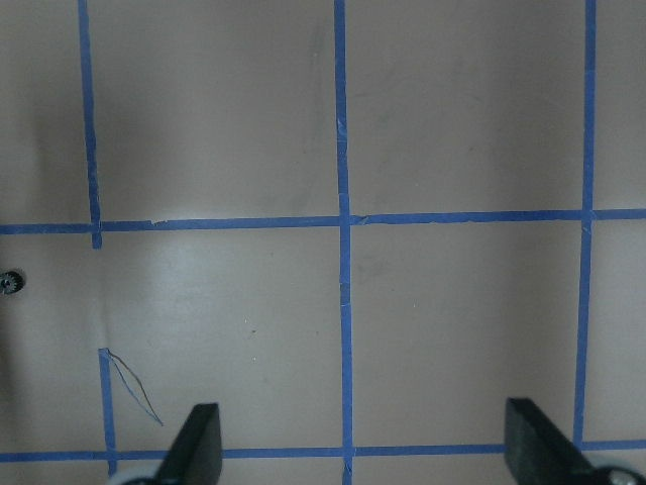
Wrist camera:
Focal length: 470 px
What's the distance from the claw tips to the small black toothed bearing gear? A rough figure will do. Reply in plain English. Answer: roughly 442mm
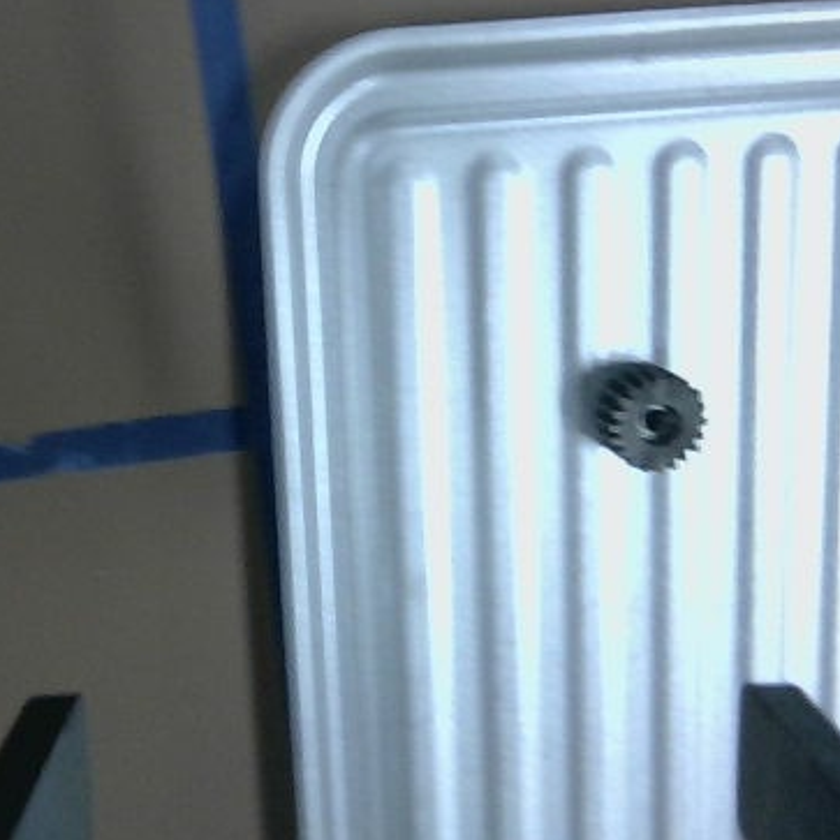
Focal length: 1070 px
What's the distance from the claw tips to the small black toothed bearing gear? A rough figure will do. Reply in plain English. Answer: roughly 94mm
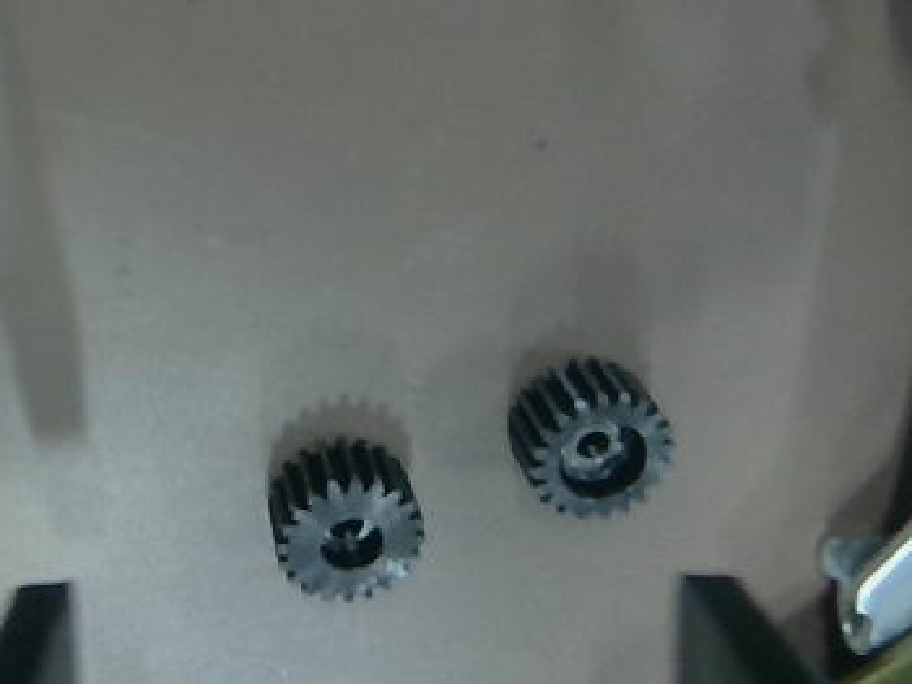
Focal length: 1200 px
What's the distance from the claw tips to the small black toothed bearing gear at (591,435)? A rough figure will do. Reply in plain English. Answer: roughly 41mm
